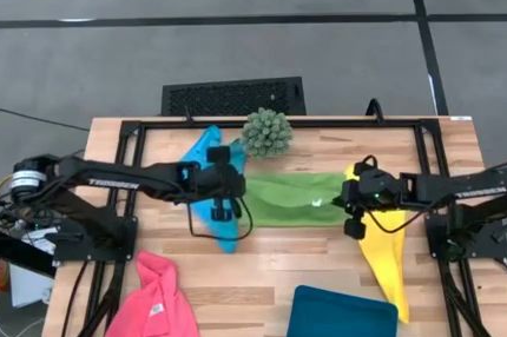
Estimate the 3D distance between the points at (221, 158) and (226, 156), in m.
0.015
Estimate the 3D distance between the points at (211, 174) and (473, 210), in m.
0.606
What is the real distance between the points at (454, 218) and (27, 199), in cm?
90.6
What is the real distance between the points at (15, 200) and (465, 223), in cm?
93.4
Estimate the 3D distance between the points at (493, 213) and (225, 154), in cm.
61.5
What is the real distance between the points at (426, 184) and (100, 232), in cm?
74.8
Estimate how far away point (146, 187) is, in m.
0.748
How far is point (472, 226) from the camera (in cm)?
87.6
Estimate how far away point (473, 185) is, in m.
0.737
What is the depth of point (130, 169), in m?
0.735
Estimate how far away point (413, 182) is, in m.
0.818
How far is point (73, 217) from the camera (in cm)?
82.0
